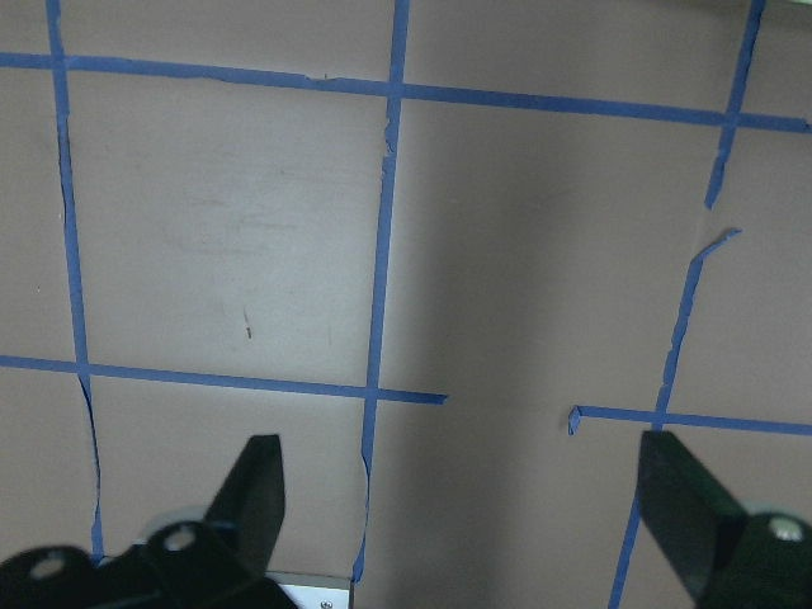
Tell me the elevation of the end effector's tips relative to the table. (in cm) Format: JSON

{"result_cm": 30.1}

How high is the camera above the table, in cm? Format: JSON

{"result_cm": 44.0}

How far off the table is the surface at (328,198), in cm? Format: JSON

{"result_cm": 0.0}

